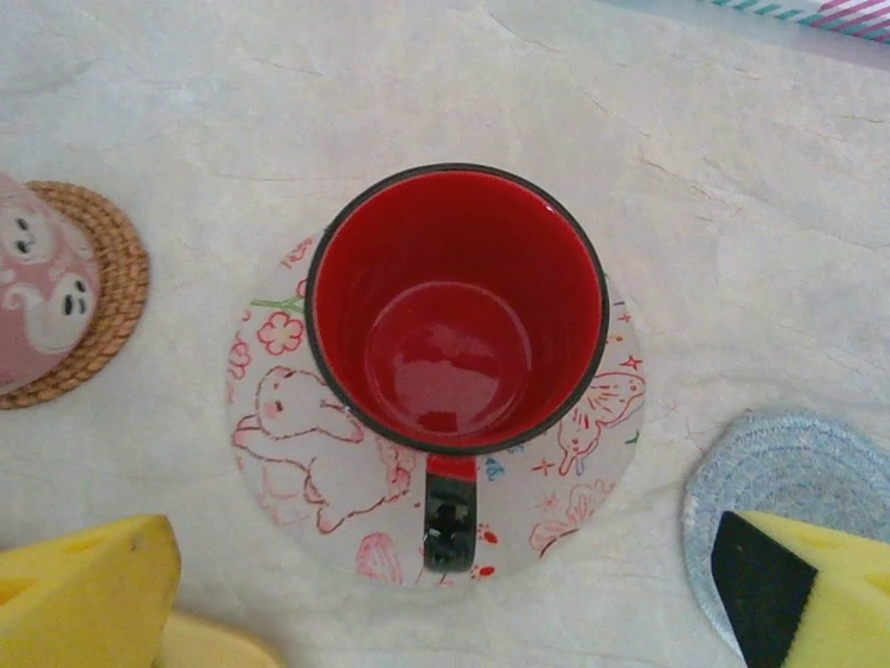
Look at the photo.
Would tapping the floral coaster @ column 299, row 447 from the left move it closer to the middle of the image?
=> yes
The floral coaster @ column 299, row 447 lands on which side, right or left, if the image is flipped top-to-bottom?
=> left
